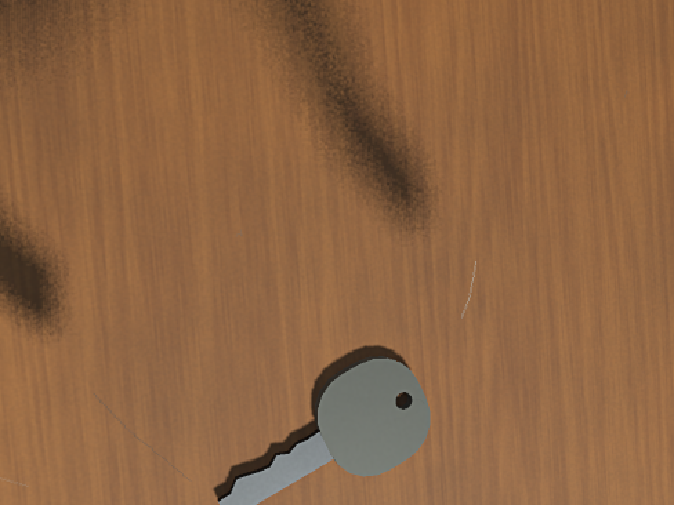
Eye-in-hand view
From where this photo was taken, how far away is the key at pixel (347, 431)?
The depth is 17.2 centimetres.

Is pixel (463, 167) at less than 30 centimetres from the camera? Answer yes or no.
Yes.

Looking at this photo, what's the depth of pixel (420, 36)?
Depth: 17.7 centimetres.

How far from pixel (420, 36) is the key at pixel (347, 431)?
approx 9.0 centimetres

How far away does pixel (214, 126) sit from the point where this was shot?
Its depth is about 16.6 centimetres.

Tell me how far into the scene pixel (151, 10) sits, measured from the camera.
It's roughly 16.2 centimetres from the lens.

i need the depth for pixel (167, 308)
Estimated at 16.4 centimetres.

